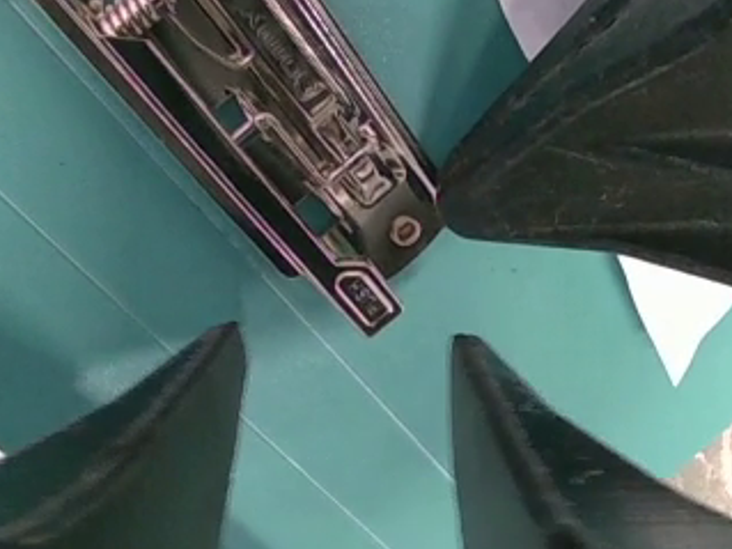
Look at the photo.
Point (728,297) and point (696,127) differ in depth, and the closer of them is point (696,127).
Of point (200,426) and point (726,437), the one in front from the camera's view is point (200,426).
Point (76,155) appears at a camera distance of 5.3 inches.
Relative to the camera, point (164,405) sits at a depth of 4.2 inches.
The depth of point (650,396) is 8.2 inches.
